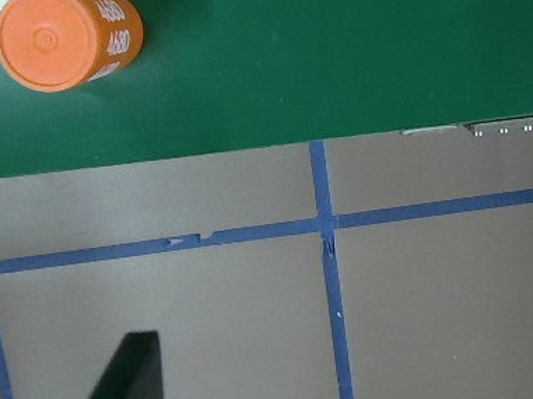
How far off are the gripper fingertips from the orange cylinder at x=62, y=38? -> Approximately 7.9 inches
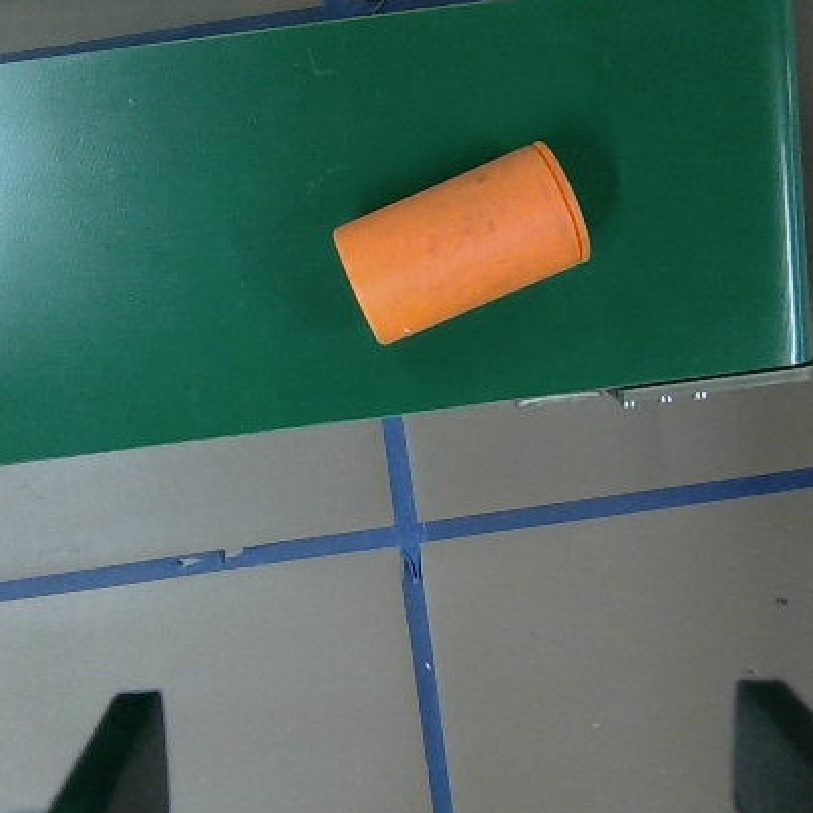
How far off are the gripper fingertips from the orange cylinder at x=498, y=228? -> Approximately 7.9 inches
